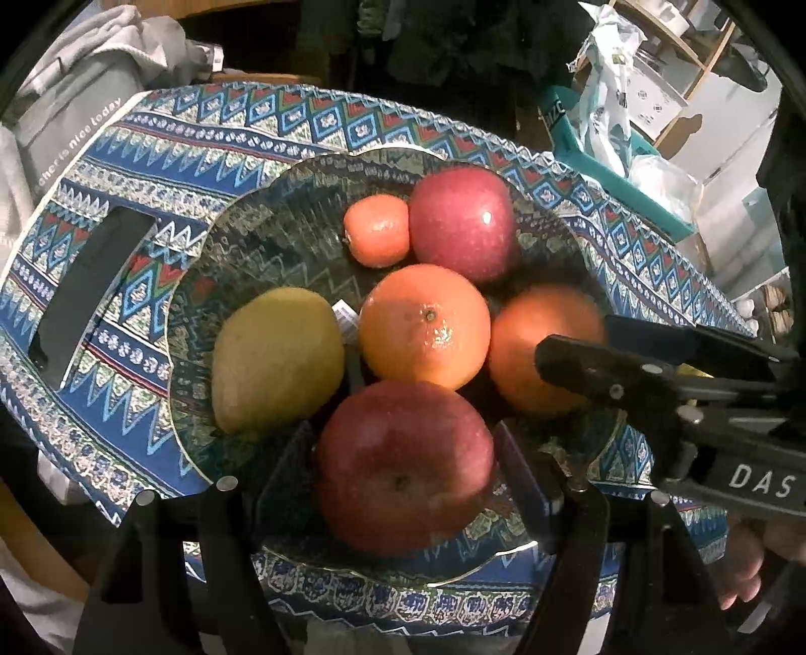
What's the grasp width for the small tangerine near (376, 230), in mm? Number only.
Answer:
38
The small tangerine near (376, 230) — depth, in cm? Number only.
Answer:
16.7
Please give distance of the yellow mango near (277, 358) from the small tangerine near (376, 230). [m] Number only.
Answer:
0.094
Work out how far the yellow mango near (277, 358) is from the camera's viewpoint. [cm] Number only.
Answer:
11.2
